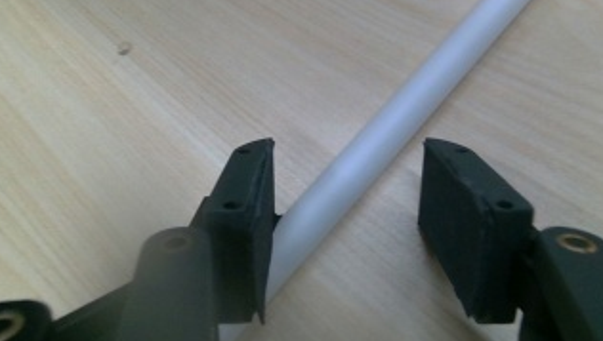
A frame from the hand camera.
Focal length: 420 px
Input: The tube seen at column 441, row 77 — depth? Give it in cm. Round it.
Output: 13 cm
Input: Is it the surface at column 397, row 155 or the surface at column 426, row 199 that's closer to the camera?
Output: the surface at column 426, row 199
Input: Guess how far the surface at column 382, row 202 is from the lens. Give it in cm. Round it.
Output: 12 cm
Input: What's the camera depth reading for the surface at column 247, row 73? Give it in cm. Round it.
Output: 14 cm
